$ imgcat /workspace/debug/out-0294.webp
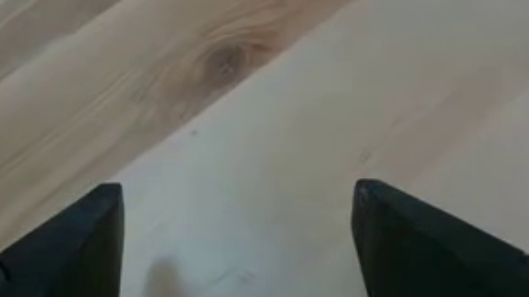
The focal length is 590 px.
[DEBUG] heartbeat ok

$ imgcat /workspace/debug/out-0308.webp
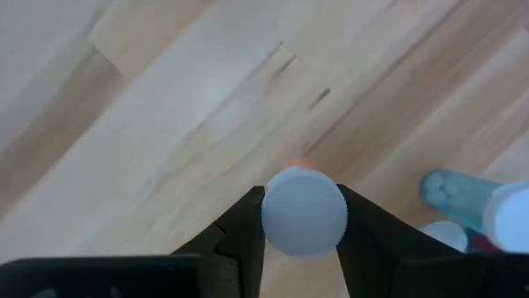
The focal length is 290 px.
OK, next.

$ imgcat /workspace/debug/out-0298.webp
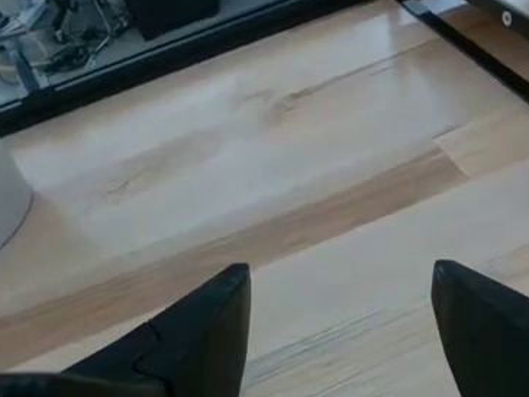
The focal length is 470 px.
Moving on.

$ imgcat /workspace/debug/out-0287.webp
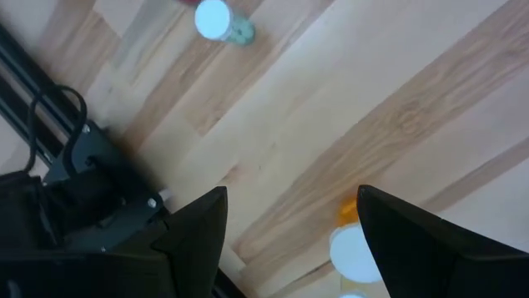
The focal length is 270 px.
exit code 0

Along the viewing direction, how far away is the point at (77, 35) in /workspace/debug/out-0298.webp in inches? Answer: Looks like 114.2 inches.
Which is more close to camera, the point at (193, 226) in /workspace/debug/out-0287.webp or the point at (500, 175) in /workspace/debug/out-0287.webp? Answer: Going with the point at (193, 226) in /workspace/debug/out-0287.webp.
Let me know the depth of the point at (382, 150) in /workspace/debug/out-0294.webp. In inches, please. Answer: Its depth is about 5.3 inches.
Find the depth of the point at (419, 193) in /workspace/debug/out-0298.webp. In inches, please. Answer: 8.9 inches.
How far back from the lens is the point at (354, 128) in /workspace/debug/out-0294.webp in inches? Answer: The depth is 5.4 inches.
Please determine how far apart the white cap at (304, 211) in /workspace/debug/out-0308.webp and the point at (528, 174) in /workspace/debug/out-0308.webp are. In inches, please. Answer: I'd say 6.2 inches.
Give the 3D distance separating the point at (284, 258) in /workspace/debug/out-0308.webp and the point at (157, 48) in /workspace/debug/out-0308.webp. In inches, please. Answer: That's roughly 5.6 inches.
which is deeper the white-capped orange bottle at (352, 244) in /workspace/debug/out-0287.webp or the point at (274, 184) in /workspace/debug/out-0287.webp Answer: The point at (274, 184) in /workspace/debug/out-0287.webp is further.
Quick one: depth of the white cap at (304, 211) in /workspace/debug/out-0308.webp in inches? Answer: 3.3 inches or so.
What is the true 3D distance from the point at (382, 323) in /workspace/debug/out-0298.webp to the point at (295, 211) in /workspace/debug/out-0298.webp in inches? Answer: About 3.1 inches apart.
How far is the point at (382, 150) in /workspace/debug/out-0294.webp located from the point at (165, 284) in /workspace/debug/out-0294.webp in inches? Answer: It comes to 2.2 inches.
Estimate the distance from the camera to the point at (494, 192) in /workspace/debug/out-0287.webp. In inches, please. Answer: 8.4 inches or so.
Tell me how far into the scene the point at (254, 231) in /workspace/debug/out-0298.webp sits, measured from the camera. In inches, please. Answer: I'd estimate 9.4 inches.
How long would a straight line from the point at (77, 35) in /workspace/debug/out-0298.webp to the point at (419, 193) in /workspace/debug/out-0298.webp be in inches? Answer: 121.6 inches or so.
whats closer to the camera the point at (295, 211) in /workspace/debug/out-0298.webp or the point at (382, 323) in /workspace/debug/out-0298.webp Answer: Looks like the point at (382, 323) in /workspace/debug/out-0298.webp.
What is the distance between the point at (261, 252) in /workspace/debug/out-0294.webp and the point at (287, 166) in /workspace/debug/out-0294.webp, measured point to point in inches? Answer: About 0.8 inches apart.
